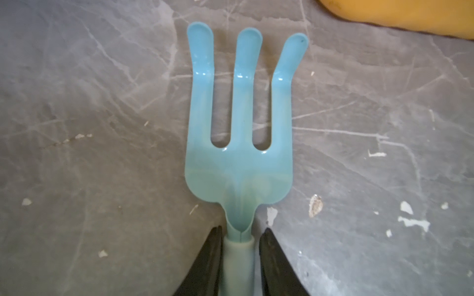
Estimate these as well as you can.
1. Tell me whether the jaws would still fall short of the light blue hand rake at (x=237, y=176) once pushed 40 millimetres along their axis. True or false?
False
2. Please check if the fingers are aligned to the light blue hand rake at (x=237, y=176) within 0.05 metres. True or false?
True
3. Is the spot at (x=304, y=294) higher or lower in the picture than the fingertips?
Lower
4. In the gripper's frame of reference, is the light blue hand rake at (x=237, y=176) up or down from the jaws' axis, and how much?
Up by 26 millimetres
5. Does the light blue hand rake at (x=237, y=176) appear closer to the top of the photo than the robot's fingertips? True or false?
True
